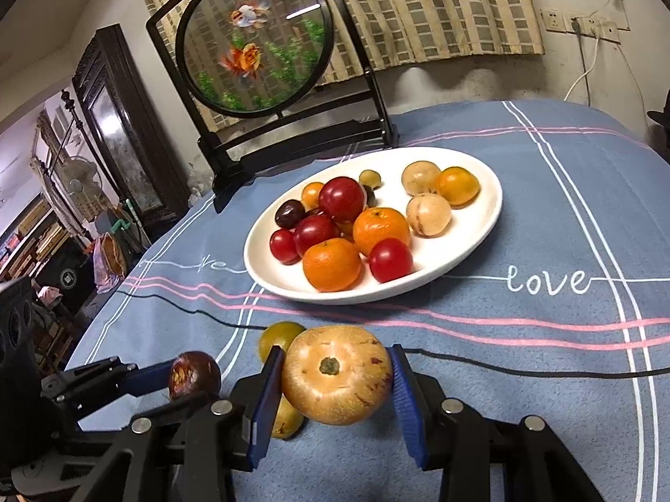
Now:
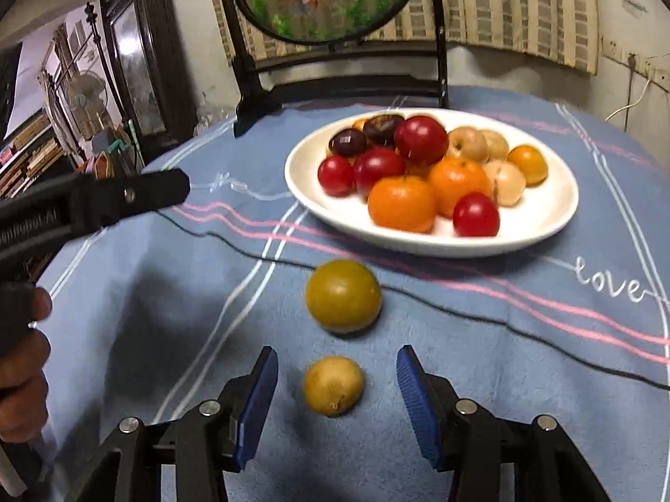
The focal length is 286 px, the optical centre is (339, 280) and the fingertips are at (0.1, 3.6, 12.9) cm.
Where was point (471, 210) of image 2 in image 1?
[382, 257]
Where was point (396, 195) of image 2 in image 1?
[320, 260]
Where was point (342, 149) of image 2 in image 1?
[284, 222]
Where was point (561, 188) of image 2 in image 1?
[489, 200]
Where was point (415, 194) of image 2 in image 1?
[336, 254]
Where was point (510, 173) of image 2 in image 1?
[432, 204]
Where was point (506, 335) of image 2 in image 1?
[422, 360]
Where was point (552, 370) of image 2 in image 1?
[469, 385]
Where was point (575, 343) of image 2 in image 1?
[500, 354]
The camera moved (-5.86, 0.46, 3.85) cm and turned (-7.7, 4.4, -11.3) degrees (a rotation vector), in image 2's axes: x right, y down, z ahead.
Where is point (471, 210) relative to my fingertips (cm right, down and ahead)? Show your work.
Same point in image 1: (382, 257)
Lens distortion: too large to triangulate
Depth ~ 15.0 cm
Right of the camera ~ 7.7 cm
Down from the camera ~ -4.1 cm
Offset = (right, down, depth) - fingertips = (7.7, -4.1, 15.0) - (0.1, 3.6, 12.9) = (7.6, -7.7, 2.1) cm
Would the fingertips close on that exact spot? no
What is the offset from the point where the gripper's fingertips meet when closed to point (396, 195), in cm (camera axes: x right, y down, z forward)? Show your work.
Same point in image 1: (320, 260)
Lens distortion: small
Without the rotation = (320, 260) rotated by (7.7, -4.4, 11.3) degrees = (306, 215)
Parallax in x = 306 - 396 = -90 px
Pixels from centre = 306 - 339 = -33 px
Depth = (focal length * move right - pixels from centre * move ahead) / parallax = (286 * (-5.86) - (-33) * 3.85) / (-90) = (-1675.96 - (-127.05)) / (-90) = -1548.91 / (-90) = 17.2 cm
Right of the camera ~ 3.6 cm
Down from the camera ~ -5.3 cm
Offset = (right, down, depth) - fingertips = (3.6, -5.3, 17.2) - (0.1, 3.6, 12.9) = (3.5, -8.9, 4.3) cm
Would the fingertips close on that exact spot? no
